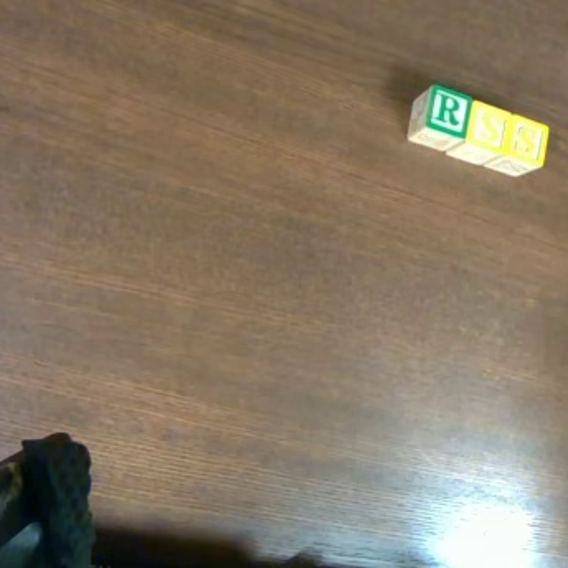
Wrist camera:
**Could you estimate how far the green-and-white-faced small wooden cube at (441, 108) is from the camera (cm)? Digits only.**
34.8

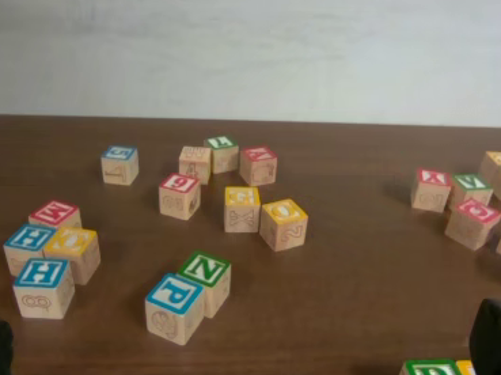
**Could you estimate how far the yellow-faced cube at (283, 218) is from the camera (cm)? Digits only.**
37.6

